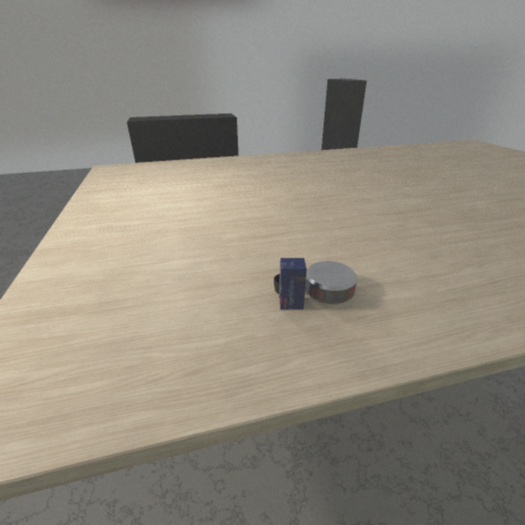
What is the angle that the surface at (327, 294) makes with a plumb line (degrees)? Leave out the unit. 1
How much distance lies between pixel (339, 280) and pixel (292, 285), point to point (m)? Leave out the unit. 0.09
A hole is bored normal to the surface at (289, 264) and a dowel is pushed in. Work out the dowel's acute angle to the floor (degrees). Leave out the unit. 88
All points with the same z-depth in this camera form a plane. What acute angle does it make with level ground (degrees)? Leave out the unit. 58
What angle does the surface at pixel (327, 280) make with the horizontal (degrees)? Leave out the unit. 1
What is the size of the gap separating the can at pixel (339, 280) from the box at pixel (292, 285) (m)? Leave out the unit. 0.01
